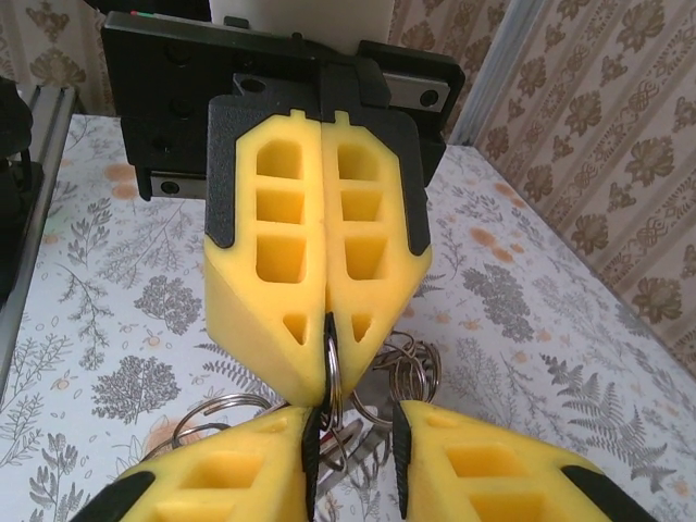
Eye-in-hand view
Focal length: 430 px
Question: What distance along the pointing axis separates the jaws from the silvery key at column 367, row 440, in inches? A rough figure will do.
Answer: Around 7 inches.

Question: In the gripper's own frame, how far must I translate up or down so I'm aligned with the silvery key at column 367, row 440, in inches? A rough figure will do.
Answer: Down 8 inches.

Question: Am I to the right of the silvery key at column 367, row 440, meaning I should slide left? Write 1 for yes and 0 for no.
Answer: 0

